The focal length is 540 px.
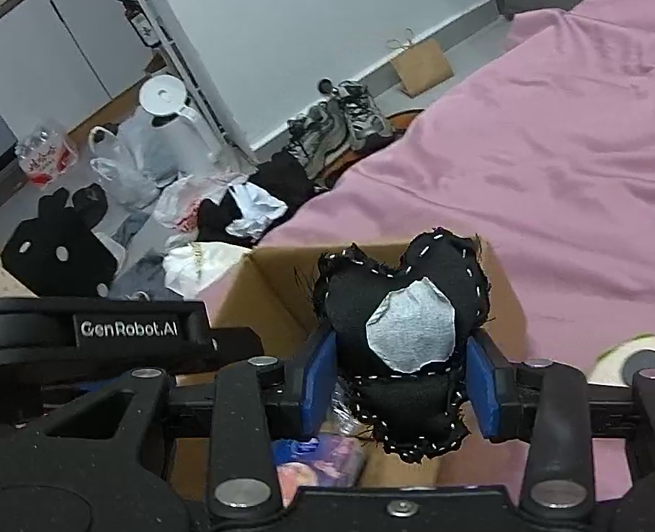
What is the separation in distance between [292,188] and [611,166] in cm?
74.9

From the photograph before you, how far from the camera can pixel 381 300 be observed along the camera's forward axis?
0.138 meters

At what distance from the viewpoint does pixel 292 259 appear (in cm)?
32.6

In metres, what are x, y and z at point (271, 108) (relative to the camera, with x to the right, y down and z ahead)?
(-0.157, -0.418, 1.402)

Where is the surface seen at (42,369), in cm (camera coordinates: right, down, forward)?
(-8.0, 3.0, 13.3)

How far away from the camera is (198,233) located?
118.4 cm

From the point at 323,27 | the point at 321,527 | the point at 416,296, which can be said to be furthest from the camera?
the point at 323,27

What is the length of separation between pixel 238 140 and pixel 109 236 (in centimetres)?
52.8

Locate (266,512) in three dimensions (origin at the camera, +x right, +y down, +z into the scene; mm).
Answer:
(-8, 29, 59)

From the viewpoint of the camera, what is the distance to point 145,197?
1.585 meters

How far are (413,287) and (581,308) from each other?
214 mm

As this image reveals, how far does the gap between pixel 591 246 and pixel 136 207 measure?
1502 millimetres

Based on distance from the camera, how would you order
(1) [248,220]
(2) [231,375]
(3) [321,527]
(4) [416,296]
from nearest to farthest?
(3) [321,527] < (2) [231,375] < (4) [416,296] < (1) [248,220]

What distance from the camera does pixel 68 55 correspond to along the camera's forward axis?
82.78 inches

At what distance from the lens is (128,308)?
0.156 m

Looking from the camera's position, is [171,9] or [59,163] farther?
[59,163]

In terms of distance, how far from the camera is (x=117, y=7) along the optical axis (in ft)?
6.831

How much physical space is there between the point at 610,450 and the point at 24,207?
250.6 cm

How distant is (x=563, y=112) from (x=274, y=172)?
80.2 centimetres

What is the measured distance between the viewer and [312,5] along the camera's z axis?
4.245ft

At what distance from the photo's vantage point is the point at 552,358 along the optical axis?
29.5 cm

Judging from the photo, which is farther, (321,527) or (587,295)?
(587,295)
